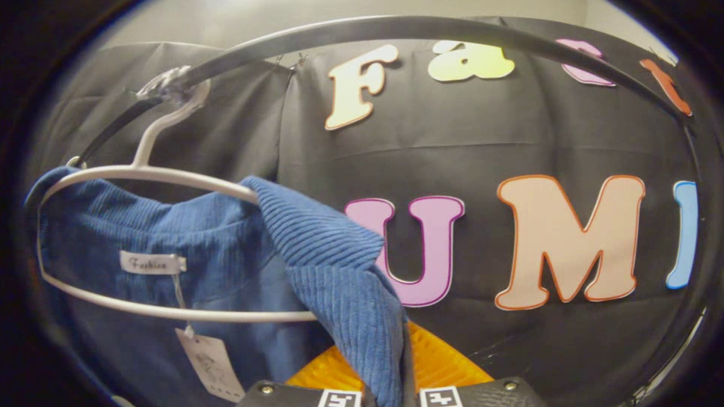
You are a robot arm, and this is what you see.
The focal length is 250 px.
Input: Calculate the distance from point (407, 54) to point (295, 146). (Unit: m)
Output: 0.511 m.
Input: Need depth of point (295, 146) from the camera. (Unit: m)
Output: 0.795 m.
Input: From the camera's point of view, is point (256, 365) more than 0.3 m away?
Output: No.
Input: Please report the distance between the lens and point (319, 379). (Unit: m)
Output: 0.071 m.
